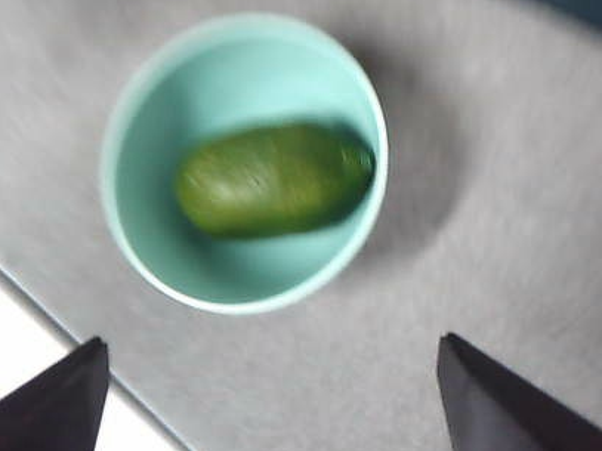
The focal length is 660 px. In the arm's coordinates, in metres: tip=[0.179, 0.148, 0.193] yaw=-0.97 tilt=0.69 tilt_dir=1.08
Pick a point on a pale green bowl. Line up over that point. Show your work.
Pale green bowl: pixel (244, 70)
Going straight down, the gripper lands at: (416, 358)
Gap right in the image ~ -0.066 m
Gap up in the image ~ 0.125 m
Image right, in the arm's axes = (cos(yaw), sin(yaw)) = (cos(-0.97), sin(-0.97)) = (0.565, -0.825)
Image up, in the arm's axes = (-sin(yaw), cos(yaw)) = (0.825, 0.565)
Move = gap right * image right + gap up * image up = -0.066 * (0.565, -0.825) + 0.125 * (0.825, 0.565) = (0.066, 0.125) m
New position = tip + move = (0.179, 0.148) + (0.066, 0.125) = (0.245, 0.273) m
Length of the move = sqrt(0.066**2 + 0.125**2) = 0.141 m
Lined up to begin with (within 0.02 m)? 0.141 >= 0.02, so no
